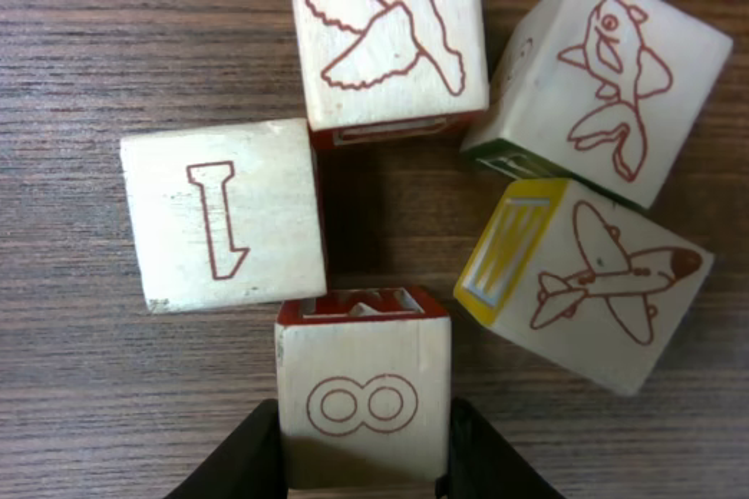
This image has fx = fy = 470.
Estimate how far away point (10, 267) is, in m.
0.104
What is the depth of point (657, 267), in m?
0.080
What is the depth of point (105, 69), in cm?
9.9
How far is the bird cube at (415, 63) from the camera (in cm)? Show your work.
True span ≈ 2.9 cm
Opposite edges: (301, 73), (485, 58)
Span in pixels = √((485 - 301)² + (73 - 58)²) = 185 px
Distance = focal length × true span / span in pixels = 470 × 2.9 / 185 = 7.4 cm
